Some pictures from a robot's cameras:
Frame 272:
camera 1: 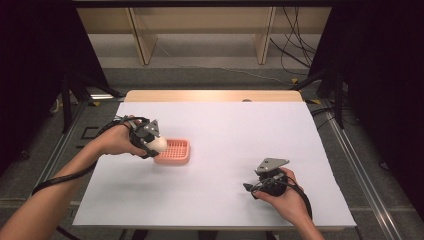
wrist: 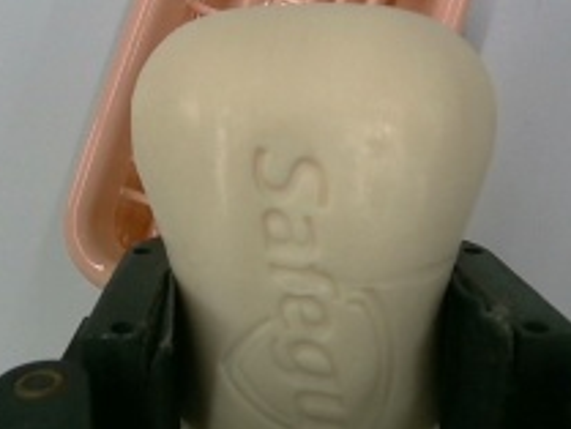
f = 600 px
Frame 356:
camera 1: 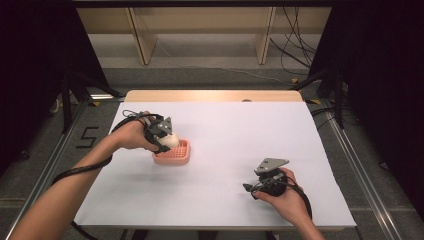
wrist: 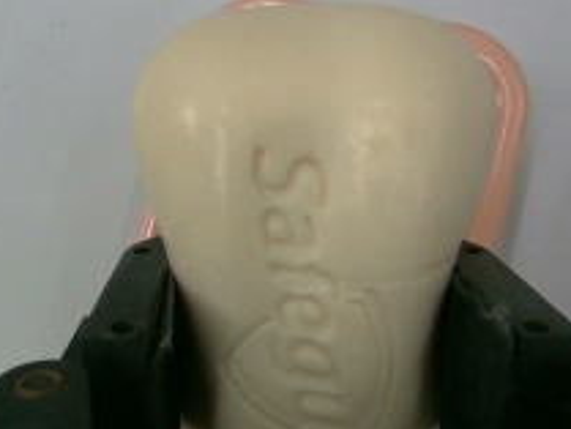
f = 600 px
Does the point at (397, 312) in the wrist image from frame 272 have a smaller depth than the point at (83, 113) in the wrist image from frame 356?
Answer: Yes
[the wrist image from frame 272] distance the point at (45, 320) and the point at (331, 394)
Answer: ~14.9 centimeters
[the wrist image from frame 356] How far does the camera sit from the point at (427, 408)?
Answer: ~7.9 centimeters
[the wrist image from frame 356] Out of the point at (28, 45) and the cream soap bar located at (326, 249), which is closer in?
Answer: The cream soap bar located at (326, 249)
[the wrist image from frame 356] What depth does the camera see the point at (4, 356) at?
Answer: ~19.1 centimeters
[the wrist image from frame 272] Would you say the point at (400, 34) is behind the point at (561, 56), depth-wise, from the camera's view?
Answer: No
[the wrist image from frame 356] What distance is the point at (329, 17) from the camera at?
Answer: ~7.4 centimeters
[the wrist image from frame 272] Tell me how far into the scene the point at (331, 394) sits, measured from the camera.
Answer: ~7.1 centimeters
